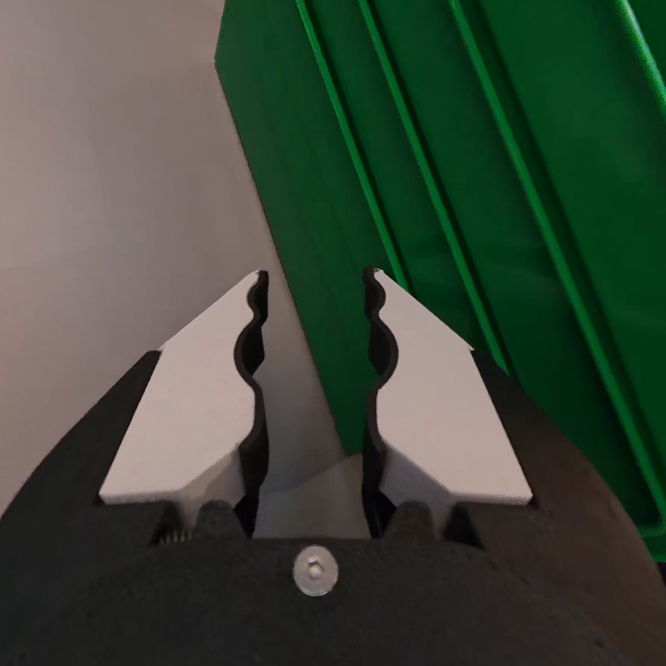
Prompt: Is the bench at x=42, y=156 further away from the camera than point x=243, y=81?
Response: no

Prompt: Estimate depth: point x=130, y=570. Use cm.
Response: approx. 5.0 cm

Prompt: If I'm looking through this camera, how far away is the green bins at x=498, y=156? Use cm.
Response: approx. 10.9 cm

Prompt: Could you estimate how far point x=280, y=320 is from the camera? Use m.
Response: approx. 0.223 m

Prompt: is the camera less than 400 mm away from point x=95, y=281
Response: yes

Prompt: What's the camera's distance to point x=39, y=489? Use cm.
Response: approx. 6.2 cm

